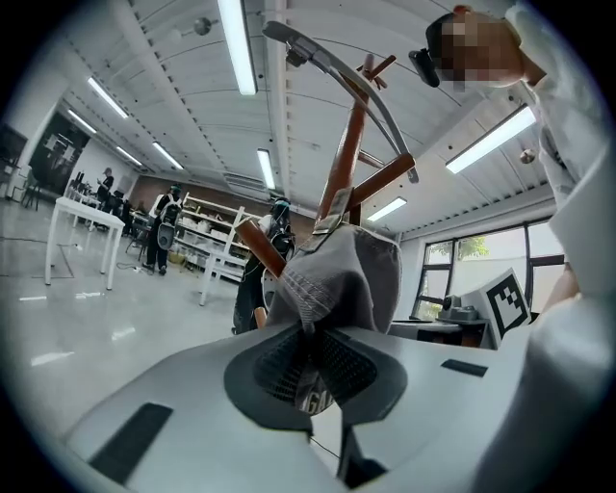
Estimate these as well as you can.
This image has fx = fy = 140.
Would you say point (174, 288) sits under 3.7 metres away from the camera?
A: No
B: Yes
B
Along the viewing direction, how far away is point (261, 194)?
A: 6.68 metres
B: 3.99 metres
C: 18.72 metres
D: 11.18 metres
B
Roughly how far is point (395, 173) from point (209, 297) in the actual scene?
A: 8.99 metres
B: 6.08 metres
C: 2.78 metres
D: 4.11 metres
C
